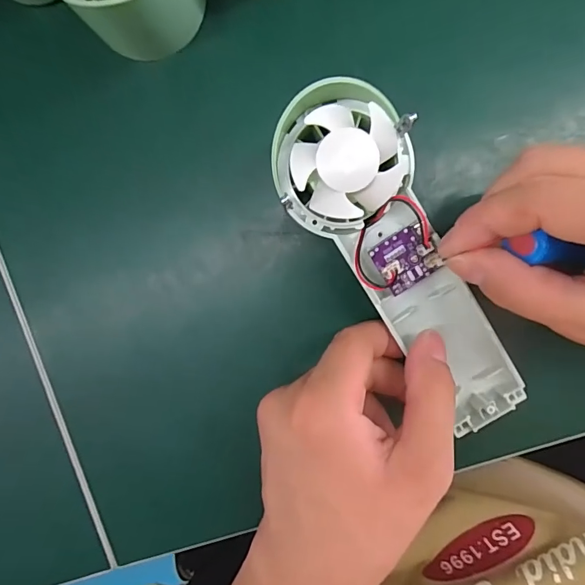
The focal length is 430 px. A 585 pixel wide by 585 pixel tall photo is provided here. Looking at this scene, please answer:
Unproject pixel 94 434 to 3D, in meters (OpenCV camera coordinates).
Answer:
(-0.116, 0.084, 0.250)

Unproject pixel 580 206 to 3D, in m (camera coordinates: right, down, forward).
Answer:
(0.098, -0.029, 0.145)

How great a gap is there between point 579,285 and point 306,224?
11.3cm

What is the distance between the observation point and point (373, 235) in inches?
8.07

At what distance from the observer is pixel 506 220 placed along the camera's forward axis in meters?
0.160

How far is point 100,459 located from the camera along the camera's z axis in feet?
0.824

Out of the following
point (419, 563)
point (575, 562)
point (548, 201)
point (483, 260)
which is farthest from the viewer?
point (419, 563)

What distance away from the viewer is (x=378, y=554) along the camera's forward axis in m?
0.168

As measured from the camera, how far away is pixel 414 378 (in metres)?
0.186

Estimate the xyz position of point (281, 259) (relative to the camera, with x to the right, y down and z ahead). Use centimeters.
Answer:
(-0.6, -1.8, 23.0)

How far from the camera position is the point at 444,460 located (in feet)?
0.579

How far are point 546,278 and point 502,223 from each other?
0.030 meters

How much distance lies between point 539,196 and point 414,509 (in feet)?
0.421

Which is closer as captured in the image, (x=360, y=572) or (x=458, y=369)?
(x=360, y=572)

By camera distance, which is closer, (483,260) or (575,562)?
(483,260)

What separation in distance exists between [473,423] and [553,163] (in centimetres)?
12.5

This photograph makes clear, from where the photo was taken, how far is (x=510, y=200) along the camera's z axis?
15.8cm

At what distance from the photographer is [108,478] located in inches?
9.96

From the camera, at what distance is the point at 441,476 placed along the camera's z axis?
174 millimetres

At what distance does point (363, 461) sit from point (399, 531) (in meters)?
0.033

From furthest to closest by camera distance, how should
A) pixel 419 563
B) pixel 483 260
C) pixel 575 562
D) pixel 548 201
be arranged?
1. pixel 419 563
2. pixel 575 562
3. pixel 483 260
4. pixel 548 201

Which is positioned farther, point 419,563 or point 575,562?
point 419,563

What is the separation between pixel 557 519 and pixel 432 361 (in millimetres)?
133
